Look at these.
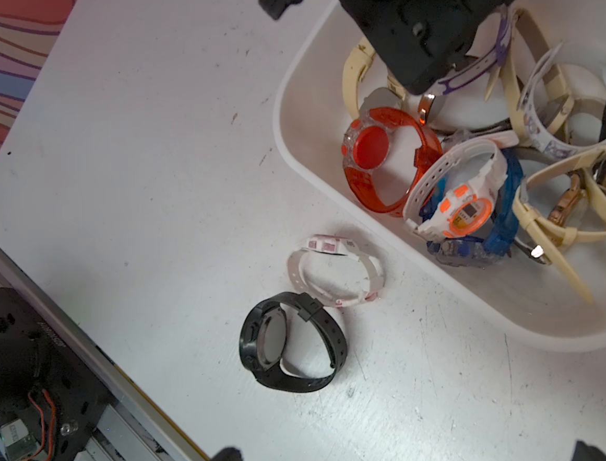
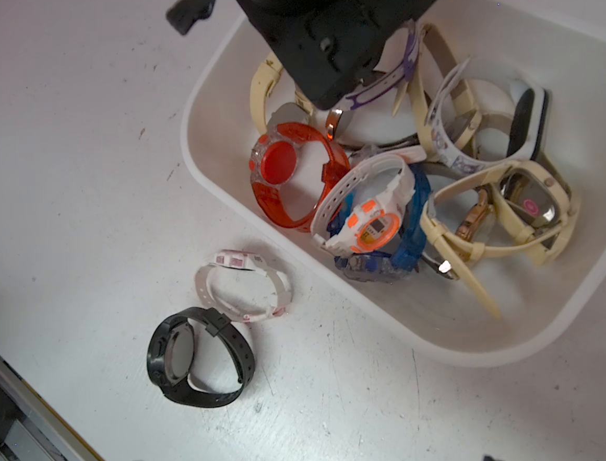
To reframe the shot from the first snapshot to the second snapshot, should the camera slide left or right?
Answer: right
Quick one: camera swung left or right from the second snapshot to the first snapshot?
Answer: left
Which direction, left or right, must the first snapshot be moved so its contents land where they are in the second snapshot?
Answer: left
